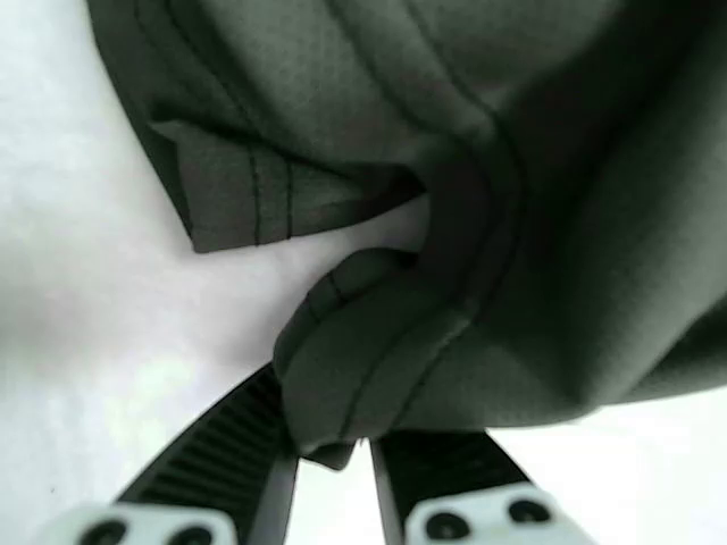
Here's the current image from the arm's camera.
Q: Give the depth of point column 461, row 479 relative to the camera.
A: 8 cm
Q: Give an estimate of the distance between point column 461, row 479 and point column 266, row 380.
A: 5 cm
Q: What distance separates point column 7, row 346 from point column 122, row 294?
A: 3 cm
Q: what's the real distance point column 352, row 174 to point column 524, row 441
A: 8 cm
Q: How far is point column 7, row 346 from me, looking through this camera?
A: 12 cm
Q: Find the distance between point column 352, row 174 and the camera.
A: 10 cm
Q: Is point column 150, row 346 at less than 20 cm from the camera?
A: yes
